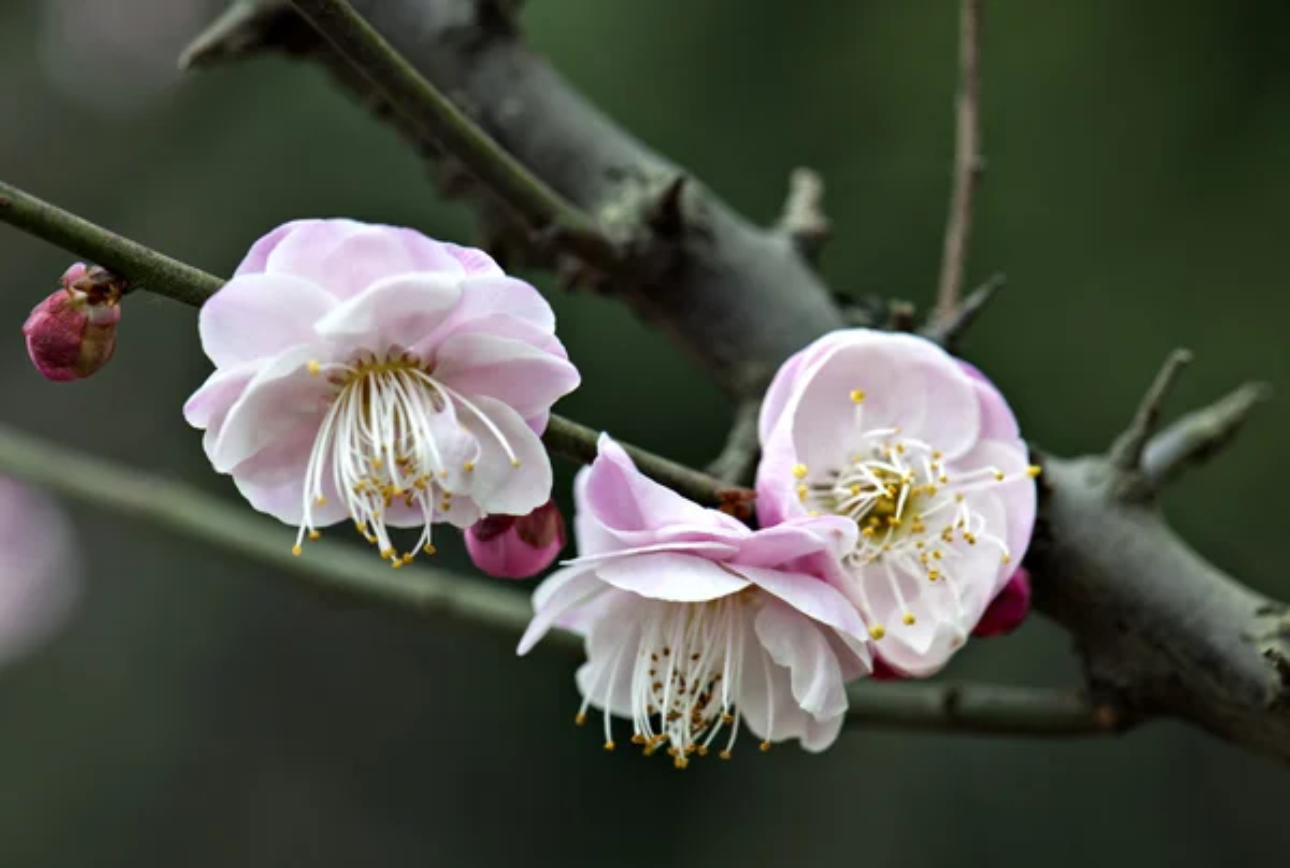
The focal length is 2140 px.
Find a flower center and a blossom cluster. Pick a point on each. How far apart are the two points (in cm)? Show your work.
Flower center: at (906, 510), depth ~ 15.8 cm
Blossom cluster: at (650, 561), depth ~ 14.1 cm
Offset in the image plane ~ 1.9 cm
Depth offset = 15.8 - 14.1 = 1.7 cm
Straight-line distance = sqrt(offset in the image plane**2 + depth offset**2) = sqrt(1.9**2 + 1.7**2) = 2.5 cm
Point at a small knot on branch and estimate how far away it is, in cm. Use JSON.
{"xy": [1144, 428], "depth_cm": 17.5}
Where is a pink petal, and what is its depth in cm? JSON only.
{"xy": [355, 254], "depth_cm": 13.3}
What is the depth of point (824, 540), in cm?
14.2
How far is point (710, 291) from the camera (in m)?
0.194
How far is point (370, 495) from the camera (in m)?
0.143
